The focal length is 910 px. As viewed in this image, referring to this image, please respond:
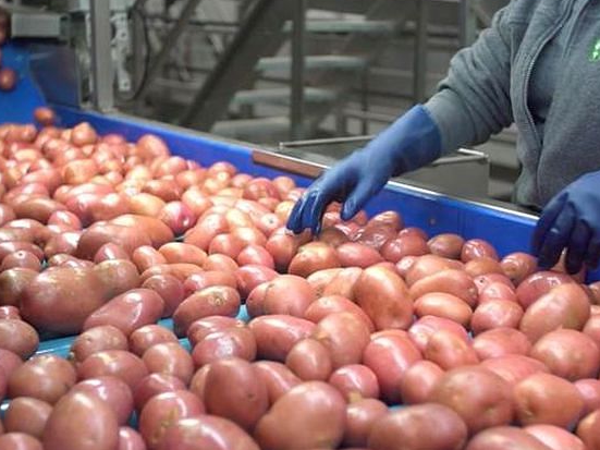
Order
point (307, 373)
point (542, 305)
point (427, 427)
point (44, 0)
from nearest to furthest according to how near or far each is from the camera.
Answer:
point (427, 427) < point (307, 373) < point (542, 305) < point (44, 0)

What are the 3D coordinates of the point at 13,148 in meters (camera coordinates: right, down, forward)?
(-0.83, -0.22, 2.61)

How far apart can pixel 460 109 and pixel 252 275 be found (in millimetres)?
653

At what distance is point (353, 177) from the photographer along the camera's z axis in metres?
1.74

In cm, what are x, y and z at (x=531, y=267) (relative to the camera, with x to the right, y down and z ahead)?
(37, 7, 147)

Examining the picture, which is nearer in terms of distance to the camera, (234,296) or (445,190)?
(234,296)

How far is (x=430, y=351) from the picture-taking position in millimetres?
1116

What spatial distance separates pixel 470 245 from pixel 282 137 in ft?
11.4

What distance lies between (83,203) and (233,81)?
10.2ft

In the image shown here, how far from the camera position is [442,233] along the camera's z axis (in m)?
1.72

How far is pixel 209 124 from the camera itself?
4997mm

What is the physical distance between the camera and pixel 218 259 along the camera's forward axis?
1.50 metres

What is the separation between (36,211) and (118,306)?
68cm

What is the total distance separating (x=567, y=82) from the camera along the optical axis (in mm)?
1613

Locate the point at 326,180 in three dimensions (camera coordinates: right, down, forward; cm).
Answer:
(5, -8, 171)

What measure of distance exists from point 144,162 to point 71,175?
26 cm

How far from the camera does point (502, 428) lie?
89 cm

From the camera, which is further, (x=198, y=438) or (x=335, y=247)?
(x=335, y=247)

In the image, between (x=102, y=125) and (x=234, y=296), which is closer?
(x=234, y=296)

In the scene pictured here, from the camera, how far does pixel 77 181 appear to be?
86.0 inches

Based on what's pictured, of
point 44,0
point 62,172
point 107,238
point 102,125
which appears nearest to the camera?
point 107,238

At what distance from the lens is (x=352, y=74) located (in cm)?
517

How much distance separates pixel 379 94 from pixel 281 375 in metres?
4.86
